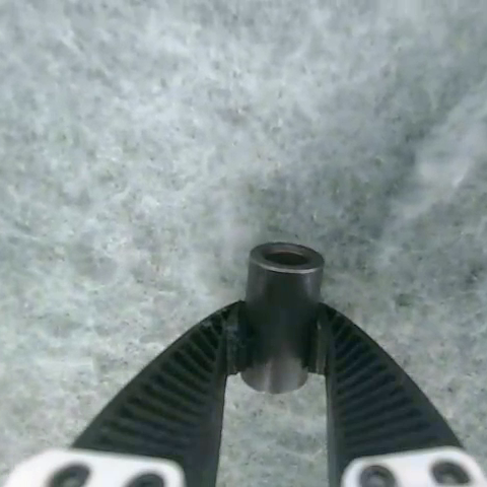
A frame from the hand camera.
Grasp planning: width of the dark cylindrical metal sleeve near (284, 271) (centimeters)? 1.7 cm
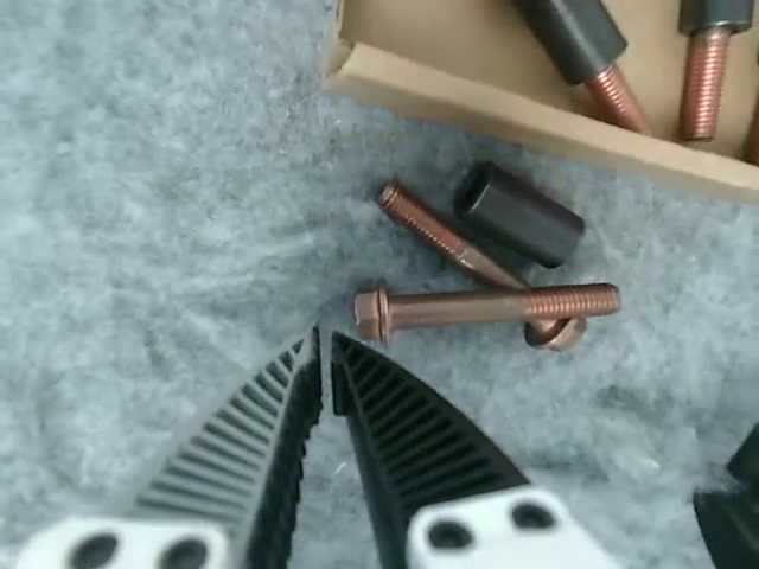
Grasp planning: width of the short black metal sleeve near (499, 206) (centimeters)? 1.8 cm
